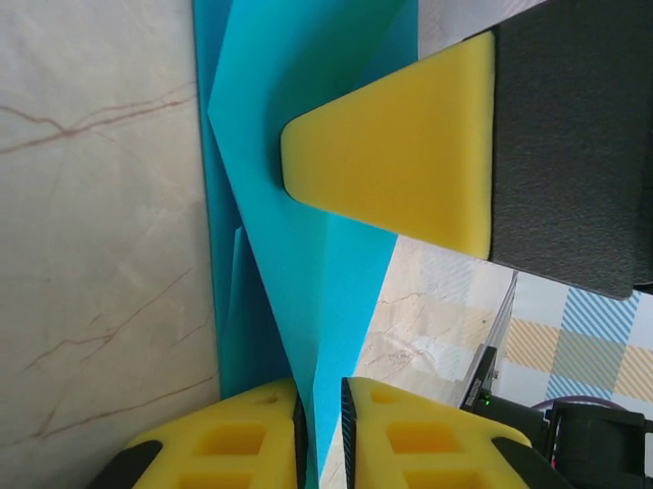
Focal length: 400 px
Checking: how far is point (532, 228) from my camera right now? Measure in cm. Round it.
6 centimeters
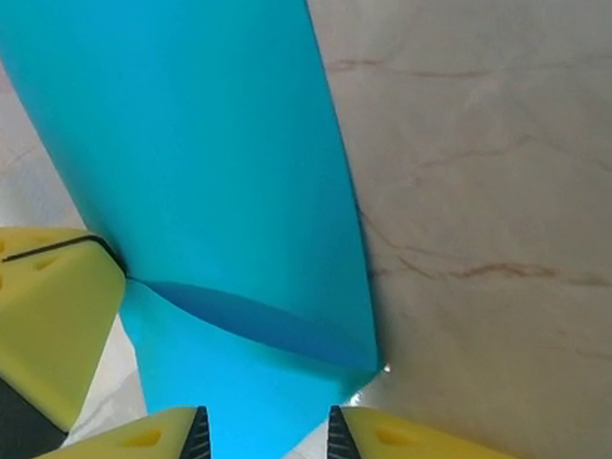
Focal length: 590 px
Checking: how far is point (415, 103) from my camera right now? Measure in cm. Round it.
6 centimeters
